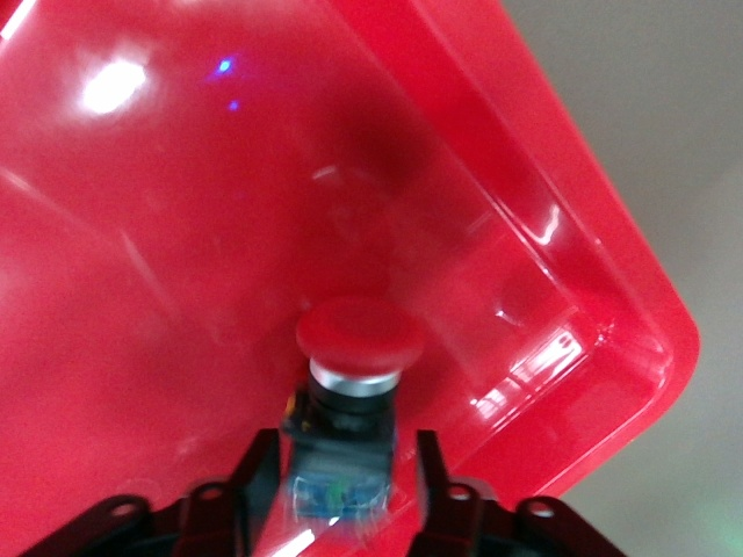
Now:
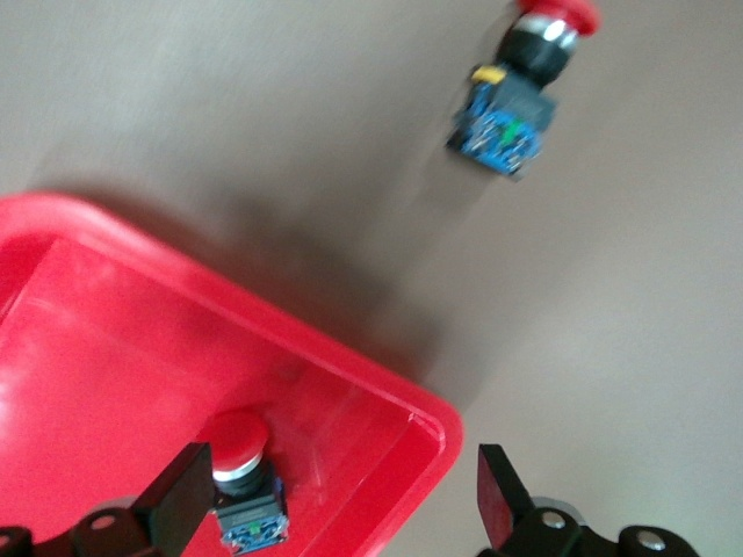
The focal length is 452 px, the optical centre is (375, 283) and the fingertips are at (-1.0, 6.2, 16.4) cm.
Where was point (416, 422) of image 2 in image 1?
[610, 349]
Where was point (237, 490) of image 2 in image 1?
[344, 417]
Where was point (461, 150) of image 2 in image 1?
out of view
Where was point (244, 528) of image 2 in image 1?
[326, 480]
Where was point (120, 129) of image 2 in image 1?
out of view
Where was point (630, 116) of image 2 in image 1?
out of view
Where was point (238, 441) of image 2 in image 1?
[377, 335]
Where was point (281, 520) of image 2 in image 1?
[384, 486]
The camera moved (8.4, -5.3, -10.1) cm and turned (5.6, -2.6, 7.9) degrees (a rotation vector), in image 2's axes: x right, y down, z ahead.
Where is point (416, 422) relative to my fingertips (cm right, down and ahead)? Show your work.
Same point in image 1: (610, 349)
Lens distortion: small
Without the rotation = (610, 349) rotated by (-5.6, 2.6, -7.9) degrees = (651, 361)
Parallax in x = 651 − 416 = 235 px
Pixels from centre = 651 − 375 = 276 px
Depth = (focal length × move right − pixels from centre × move ahead) ÷ parallax = (452 × 8.4 − 276 × (-10.1)) ÷ 235 = (3796.8 − (-2787.6)) ÷ 235 = 6584.4 ÷ 235 = 28.0 cm
Right of the camera = (x − centre x) × depth ÷ focal length = (416 − 375) × 28.0 ÷ 452 = 2.5 cm
Down from the camera = (y − centre y) × depth ÷ focal length = (422 − 283) × 28.0 ÷ 452 = 8.6 cm
Offset = (right, down, depth) − fingertips = (2.5, 8.6, 28.0) − (-1.0, 6.2, 16.4) = (3.5, 2.4, 11.6) cm
Would closing now pinch that exact spot? no
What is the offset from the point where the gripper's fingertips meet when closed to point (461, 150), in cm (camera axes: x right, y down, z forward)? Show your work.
Same point in image 1: out of view, so can't triangulate
Estimated depth ≈ 21.6 cm
Right of the camera = (x − centre x) × depth ÷ focal length = (461 − 375) × 21.6 ÷ 452 = 4.1 cm
Down from the camera = (y − centre y) × depth ÷ focal length = (150 − 283) × 21.6 ÷ 452 = -6.4 cm
Offset = (right, down, depth) − fingertips = (4.1, -6.4, 21.6) − (-1.0, 6.2, 16.4) = (5.1, -12.6, 5.2) cm
Would closing now pinch that exact spot? no
